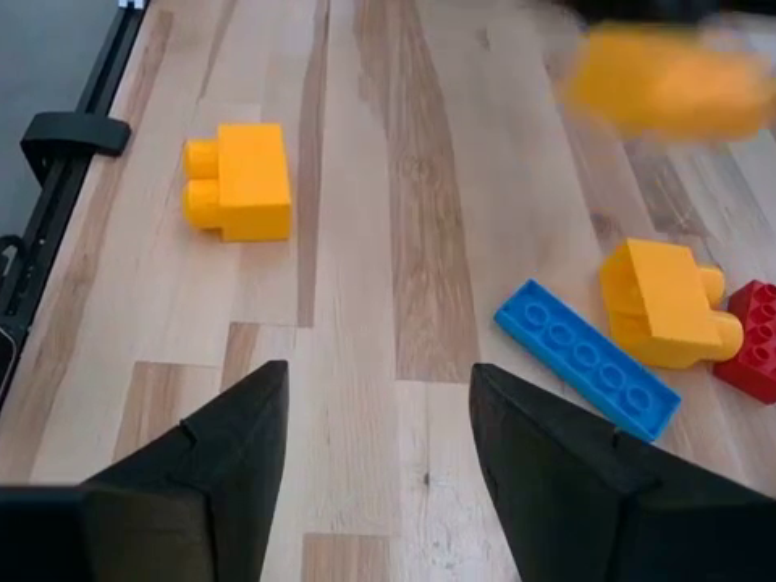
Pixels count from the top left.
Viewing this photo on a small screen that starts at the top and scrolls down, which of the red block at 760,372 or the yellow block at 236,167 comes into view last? The red block
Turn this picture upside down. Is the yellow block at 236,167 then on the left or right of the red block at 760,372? Right
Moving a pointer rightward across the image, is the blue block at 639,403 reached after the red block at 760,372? No
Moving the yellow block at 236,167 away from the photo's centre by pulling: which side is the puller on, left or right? Left
